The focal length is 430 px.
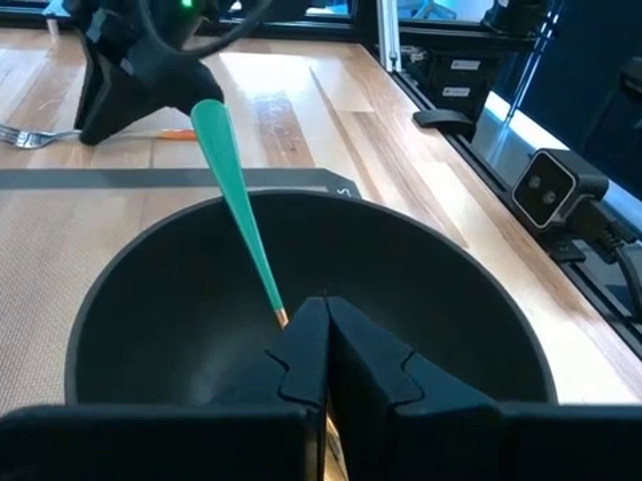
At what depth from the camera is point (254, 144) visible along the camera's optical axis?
38.1cm

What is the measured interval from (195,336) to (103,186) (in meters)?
0.18

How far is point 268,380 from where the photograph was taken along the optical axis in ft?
0.21

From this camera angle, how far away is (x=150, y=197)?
1.004 ft

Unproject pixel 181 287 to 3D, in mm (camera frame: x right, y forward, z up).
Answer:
(-58, 176, -20)

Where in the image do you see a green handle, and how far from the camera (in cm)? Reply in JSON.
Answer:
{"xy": [232, 201], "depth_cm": 17.3}

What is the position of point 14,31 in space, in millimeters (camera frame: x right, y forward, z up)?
(-395, 527, 270)

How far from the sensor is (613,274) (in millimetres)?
311

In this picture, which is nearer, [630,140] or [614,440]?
[614,440]

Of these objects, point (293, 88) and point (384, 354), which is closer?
point (384, 354)

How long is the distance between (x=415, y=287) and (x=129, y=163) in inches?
10.06

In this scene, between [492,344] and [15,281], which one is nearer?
[492,344]

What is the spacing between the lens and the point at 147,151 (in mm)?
352

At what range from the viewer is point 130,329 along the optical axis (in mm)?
152

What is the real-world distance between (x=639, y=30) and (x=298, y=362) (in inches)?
90.67

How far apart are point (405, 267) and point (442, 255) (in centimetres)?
1.8

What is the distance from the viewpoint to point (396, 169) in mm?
382

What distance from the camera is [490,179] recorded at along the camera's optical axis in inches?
15.29
